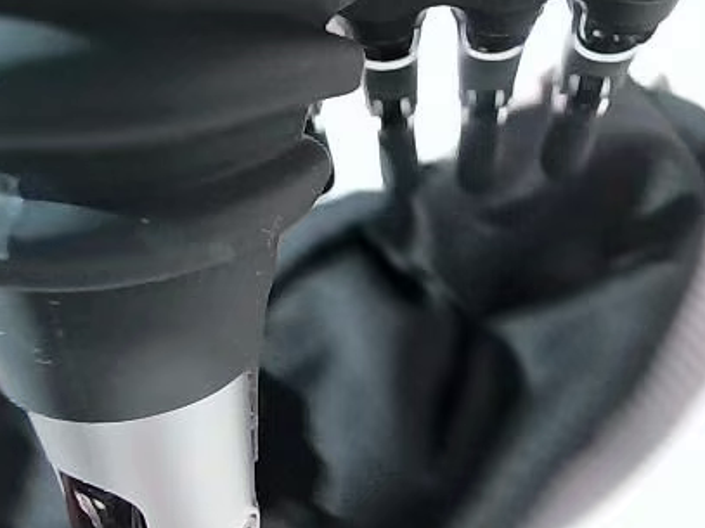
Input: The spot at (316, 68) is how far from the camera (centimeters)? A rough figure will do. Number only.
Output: 6
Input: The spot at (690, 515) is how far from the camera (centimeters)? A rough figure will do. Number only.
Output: 13
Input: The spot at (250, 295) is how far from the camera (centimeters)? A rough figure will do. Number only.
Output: 6
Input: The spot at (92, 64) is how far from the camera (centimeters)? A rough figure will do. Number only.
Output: 5
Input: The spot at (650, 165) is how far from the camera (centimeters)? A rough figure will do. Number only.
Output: 18
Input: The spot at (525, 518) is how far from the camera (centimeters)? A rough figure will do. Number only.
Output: 14
